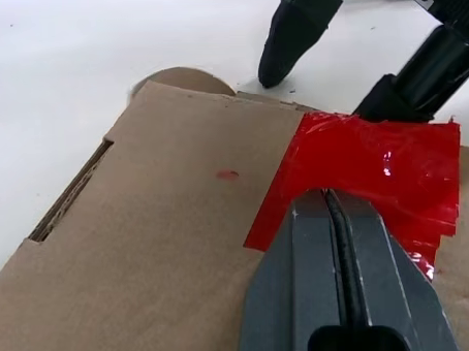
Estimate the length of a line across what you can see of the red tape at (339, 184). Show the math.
True size ~ 5.1 cm
Edges: (273, 179), (457, 195)
Size in pixels = sqrt((457 - 273)**2 + (195 - 179)**2) = 185 px
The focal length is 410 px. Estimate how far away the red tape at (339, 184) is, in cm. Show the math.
Distance from the camera = focal length * true size / size in pixels = 410 * 5.1 / 185 = 11.3 cm
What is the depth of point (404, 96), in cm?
13.4
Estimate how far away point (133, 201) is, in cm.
11.4
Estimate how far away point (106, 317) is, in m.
0.092
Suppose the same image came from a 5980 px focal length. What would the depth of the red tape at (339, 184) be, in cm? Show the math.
Distance from the camera = focal length * true size / size in pixels = 5980 * 5.1 / 185 = 164.9 cm
